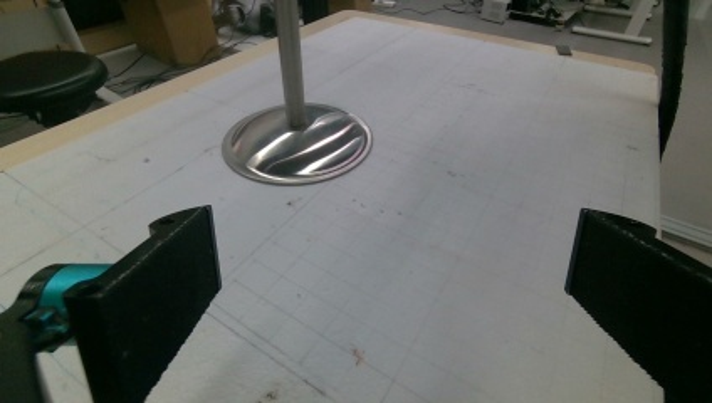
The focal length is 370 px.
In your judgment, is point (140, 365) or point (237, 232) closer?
point (140, 365)

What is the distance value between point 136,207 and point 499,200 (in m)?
0.297

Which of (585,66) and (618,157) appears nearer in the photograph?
(618,157)

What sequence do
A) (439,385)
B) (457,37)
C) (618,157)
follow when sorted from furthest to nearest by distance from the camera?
(457,37) → (618,157) → (439,385)

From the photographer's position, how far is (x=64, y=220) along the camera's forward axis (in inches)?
10.96

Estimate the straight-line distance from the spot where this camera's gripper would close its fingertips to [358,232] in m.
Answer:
0.162

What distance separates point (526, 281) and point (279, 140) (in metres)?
0.246

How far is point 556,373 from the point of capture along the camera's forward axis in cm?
19.8

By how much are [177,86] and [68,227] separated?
0.250 meters

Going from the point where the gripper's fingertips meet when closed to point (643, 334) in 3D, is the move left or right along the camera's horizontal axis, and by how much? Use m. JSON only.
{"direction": "right", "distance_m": 0.041}

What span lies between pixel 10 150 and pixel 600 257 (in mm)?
477

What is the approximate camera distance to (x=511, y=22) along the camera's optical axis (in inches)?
98.05

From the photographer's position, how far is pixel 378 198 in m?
0.304

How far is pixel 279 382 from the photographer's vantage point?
193 millimetres

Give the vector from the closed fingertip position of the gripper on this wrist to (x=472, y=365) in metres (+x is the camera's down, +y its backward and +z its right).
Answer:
(0.083, -0.088, 0.055)

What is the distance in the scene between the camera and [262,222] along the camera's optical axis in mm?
281

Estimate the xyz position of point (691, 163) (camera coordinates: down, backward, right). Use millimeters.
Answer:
(-145, -1376, 1273)

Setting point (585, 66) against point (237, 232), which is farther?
point (585, 66)

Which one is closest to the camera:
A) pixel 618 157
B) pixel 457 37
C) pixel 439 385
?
pixel 439 385

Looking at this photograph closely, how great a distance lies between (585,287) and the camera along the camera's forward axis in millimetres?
76

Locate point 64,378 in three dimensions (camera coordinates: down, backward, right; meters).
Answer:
(0.094, -0.192, -0.155)

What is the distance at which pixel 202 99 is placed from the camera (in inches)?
17.11

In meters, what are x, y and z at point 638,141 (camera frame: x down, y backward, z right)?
(-0.063, -0.378, 0.296)

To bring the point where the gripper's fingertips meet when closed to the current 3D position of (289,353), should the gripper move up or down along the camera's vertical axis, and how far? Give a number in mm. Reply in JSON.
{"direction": "down", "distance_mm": 78}

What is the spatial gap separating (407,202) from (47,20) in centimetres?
192.1

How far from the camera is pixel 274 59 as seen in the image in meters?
0.530

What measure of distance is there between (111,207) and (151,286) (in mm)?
274
